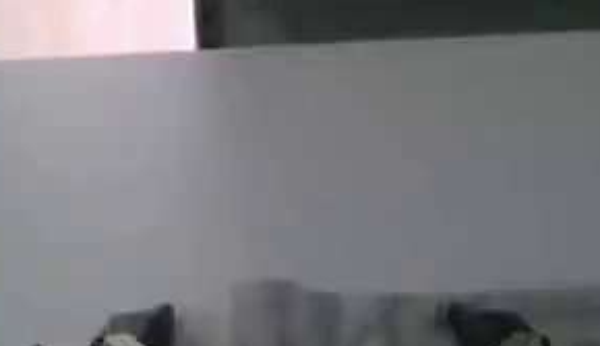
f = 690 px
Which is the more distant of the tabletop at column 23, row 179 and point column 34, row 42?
Point column 34, row 42 is more distant.
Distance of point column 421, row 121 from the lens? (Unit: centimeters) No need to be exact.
It's about 35 centimeters away.
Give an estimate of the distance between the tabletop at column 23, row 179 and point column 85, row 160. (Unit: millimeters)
About 29 millimeters.
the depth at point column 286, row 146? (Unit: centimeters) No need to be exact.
Point column 286, row 146 sits about 32 centimeters away.
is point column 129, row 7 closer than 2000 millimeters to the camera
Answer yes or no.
yes
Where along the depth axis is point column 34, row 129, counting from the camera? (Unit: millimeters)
Around 335 millimeters.
